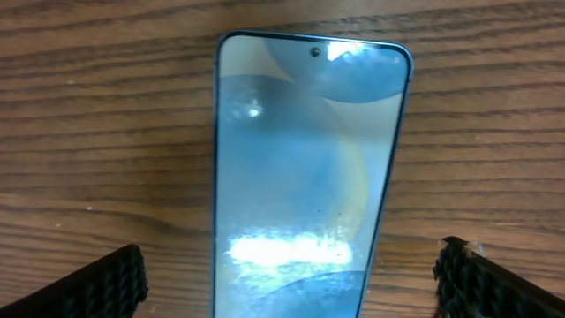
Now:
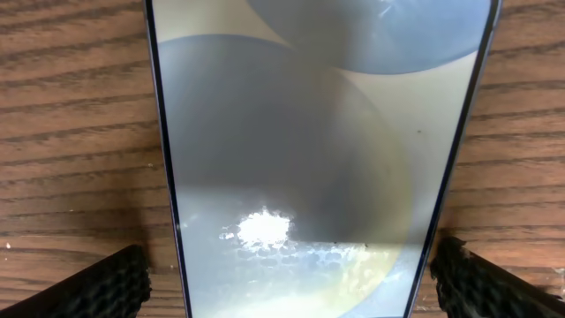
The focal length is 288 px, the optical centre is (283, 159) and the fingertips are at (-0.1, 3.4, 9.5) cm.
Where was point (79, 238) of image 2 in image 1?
[141, 204]
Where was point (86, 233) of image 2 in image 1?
[146, 201]
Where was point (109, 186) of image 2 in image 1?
[168, 167]
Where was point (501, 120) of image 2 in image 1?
[424, 135]
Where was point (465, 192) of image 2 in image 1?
[405, 182]
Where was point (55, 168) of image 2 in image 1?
[135, 153]
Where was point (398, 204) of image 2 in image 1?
[360, 188]
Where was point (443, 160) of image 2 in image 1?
[386, 160]
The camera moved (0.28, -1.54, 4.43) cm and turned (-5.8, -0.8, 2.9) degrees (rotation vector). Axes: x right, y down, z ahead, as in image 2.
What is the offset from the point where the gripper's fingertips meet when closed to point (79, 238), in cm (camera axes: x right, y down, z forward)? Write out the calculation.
Same point in image 1: (141, 204)
Lens distortion: small
With the camera's turn undone = (141, 204) rotated by (5.8, 0.8, -2.9) degrees = (149, 181)
Disparity in x = 149 - 79 = 70 px
Pixels from centre = 149 - 283 = -134 px
Depth = (focal length * move right - pixels from centre * move ahead) / disparity = (288 * 0.28 - (-134) * 4.43) / 70 = (80.64 - (-593.62)) / 70 = 674.26 / 70 = 9.6 cm
Right of the camera = (x - centre x) * depth / focal length = (79 - 283) * 9.6 / 288 = -6.8 cm
Down from the camera = (y - centre y) * depth / focal length = (238 - 159) * 9.6 / 288 = 2.6 cm
From the fingertips = (right, down, depth) - fingertips = (-6.8, 2.6, 9.6) - (-0.1, 3.4, 9.5) = (-6.7, -0.8, 0.1) cm
Between the fingers? no
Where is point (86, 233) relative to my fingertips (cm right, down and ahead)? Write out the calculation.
Same point in image 1: (146, 201)
Lens distortion: small
With the camera's turn undone = (146, 201) rotated by (5.8, 0.8, -2.9) degrees = (154, 178)
Disparity in x = 154 - 86 = 68 px
Pixels from centre = 154 - 283 = -129 px
Depth = (focal length * move right - pixels from centre * move ahead) / disparity = (288 * 0.28 - (-129) * 4.43) / 68 = (80.64 - (-571.47)) / 68 = 652.11 / 68 = 9.6 cm
Right of the camera = (x - centre x) * depth / focal length = (86 - 283) * 9.6 / 288 = -6.6 cm
Down from the camera = (y - centre y) * depth / focal length = (233 - 159) * 9.6 / 288 = 2.5 cm
From the fingertips = (right, down, depth) - fingertips = (-6.6, 2.5, 9.6) - (-0.1, 3.4, 9.5) = (-6.5, -0.9, 0.1) cm
Between the fingers? no
